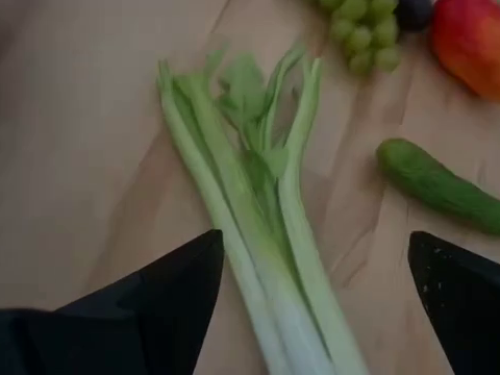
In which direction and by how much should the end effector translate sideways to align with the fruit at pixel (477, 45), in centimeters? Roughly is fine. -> right by 16 cm
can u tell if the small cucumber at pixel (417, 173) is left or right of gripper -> right
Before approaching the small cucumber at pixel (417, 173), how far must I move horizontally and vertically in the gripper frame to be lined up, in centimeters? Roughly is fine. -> right by 9 cm and down by 2 cm
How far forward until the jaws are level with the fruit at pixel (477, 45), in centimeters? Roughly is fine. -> 23 cm
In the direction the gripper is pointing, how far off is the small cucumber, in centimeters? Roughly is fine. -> 15 cm
